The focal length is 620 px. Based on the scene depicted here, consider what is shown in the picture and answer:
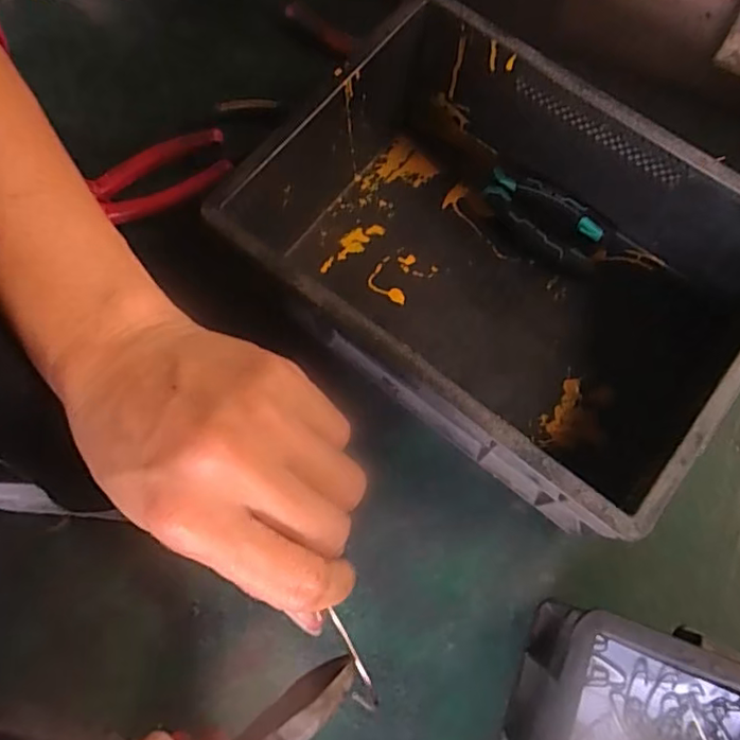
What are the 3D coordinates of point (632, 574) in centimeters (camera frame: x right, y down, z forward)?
(19.6, 15.2, 45.9)

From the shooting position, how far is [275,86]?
566 millimetres

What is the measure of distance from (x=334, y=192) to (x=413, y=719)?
39.8 centimetres

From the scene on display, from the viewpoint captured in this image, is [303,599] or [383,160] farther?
[383,160]

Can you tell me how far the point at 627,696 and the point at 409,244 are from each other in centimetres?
37.3

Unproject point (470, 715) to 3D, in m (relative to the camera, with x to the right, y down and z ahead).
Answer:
(0.069, 0.236, 0.432)

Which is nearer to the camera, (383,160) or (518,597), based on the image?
(518,597)

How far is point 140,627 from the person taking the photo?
45.6cm

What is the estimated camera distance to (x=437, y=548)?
463 mm

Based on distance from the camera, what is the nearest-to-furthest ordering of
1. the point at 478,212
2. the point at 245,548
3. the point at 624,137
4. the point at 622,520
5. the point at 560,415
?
the point at 245,548, the point at 622,520, the point at 624,137, the point at 560,415, the point at 478,212

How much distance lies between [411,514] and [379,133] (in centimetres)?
31.0

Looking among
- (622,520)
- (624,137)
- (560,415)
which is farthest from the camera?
(560,415)

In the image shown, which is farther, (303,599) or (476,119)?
(476,119)

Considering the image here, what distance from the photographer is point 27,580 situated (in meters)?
0.47

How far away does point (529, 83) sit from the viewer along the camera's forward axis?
1.466 ft

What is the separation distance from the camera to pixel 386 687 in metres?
0.45

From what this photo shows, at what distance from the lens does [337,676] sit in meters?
0.20

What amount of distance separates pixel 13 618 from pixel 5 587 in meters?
0.02

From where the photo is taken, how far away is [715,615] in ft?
1.47

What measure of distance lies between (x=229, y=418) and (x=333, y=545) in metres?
0.05

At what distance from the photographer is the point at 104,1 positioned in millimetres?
608

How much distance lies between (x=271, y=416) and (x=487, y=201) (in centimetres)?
38.6

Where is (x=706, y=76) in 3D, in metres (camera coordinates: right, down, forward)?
(0.317, -0.276, 0.555)
